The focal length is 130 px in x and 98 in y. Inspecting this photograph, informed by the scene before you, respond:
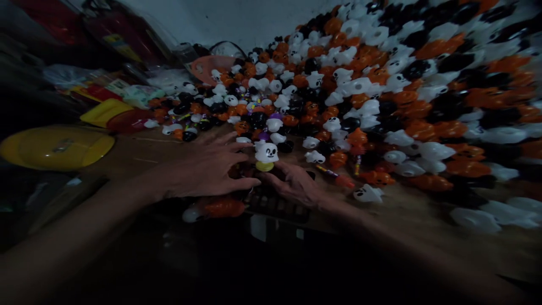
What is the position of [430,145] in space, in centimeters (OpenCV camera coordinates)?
(27.1, -1.5, 23.0)

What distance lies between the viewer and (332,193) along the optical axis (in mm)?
272

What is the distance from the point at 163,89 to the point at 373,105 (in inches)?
34.55

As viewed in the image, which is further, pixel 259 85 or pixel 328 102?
pixel 259 85

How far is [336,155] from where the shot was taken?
278 millimetres

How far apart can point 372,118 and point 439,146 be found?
0.406 feet

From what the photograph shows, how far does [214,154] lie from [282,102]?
257mm

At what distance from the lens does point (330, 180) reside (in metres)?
0.273

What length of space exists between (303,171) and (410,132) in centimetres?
22.6

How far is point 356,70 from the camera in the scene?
307 mm

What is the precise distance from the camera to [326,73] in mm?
321

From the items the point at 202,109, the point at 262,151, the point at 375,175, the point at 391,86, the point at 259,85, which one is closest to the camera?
the point at 262,151

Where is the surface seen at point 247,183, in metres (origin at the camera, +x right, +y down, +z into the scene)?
(-0.035, 0.055, 0.175)

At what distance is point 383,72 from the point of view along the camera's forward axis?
26.5 centimetres

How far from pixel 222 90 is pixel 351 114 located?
36.7 centimetres

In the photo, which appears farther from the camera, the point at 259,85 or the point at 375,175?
the point at 259,85

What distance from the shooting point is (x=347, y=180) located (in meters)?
0.253

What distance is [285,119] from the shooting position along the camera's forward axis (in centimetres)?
31.8

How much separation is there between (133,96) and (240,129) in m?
0.596

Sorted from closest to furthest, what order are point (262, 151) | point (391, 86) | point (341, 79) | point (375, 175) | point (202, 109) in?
point (262, 151) → point (375, 175) → point (391, 86) → point (341, 79) → point (202, 109)

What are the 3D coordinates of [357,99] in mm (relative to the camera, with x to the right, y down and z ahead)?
(187, -155, 297)

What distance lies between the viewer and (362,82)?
0.893 ft

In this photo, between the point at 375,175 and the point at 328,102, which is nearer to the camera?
the point at 375,175
